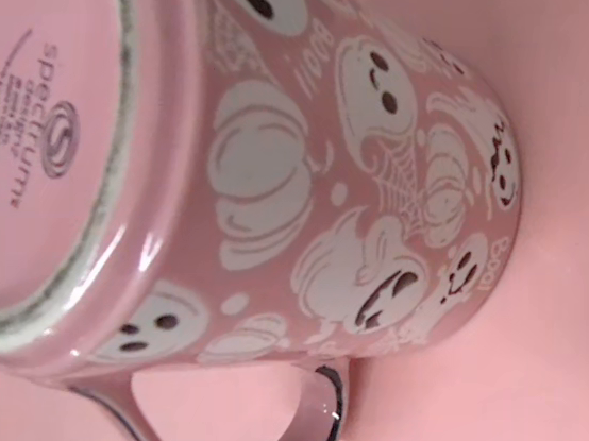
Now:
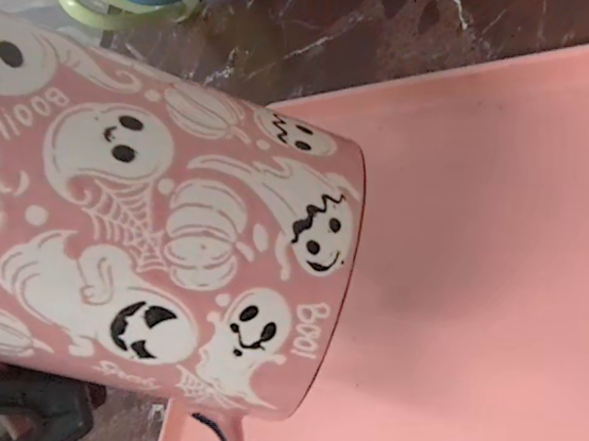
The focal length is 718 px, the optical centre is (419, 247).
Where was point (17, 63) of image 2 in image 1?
moved
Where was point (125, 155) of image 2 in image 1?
moved
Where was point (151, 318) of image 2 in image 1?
moved
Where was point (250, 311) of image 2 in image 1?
moved
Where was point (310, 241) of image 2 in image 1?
moved
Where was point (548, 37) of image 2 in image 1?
out of view
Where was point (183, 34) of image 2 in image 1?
out of view
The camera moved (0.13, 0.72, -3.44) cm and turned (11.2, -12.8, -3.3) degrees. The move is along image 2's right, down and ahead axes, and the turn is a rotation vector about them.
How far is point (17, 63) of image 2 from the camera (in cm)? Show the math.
In image 1: it moved, so can't triangulate
Depth ≈ 16.8 cm
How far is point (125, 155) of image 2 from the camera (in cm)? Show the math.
In image 1: it moved, so can't triangulate
Depth ≈ 17.3 cm
